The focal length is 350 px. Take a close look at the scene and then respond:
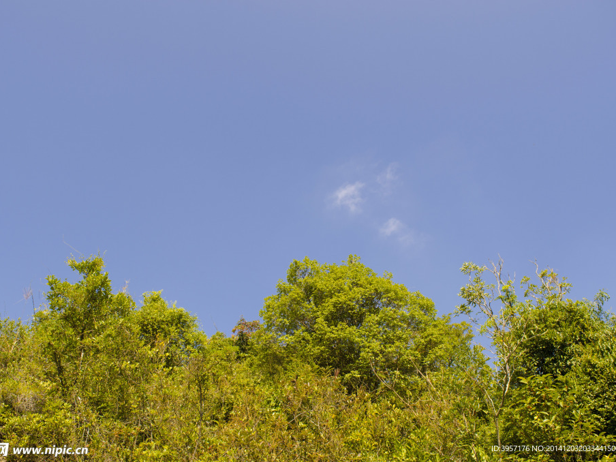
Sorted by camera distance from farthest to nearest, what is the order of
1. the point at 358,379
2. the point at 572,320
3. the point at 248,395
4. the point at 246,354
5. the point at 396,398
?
1. the point at 246,354
2. the point at 358,379
3. the point at 396,398
4. the point at 572,320
5. the point at 248,395

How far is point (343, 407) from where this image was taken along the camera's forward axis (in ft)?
30.6

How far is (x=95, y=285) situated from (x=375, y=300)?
59.9 feet

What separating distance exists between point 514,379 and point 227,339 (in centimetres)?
2639

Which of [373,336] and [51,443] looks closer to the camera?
[51,443]

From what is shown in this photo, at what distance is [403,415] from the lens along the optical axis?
9.75 metres

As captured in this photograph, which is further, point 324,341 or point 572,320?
point 324,341

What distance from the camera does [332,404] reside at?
365 inches

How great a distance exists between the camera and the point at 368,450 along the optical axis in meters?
8.47

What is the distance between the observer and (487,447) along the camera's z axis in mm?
8704

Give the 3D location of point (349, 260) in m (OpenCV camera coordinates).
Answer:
(3.17, 2.43, 27.38)

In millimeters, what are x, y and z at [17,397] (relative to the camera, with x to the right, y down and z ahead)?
(-8945, 5168, 10326)

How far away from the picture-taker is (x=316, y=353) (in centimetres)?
2112

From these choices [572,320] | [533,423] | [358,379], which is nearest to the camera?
[533,423]

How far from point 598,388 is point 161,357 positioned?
41.3 feet

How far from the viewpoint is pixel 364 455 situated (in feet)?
26.7

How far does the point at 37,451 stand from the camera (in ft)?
26.8

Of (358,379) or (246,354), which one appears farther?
(246,354)

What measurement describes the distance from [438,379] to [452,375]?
0.79 metres

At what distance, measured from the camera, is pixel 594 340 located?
34.9ft

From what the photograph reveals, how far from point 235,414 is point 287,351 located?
14135 mm

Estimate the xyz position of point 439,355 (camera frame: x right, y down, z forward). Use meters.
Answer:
(7.75, 7.47, 21.07)

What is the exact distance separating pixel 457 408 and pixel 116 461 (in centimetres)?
779
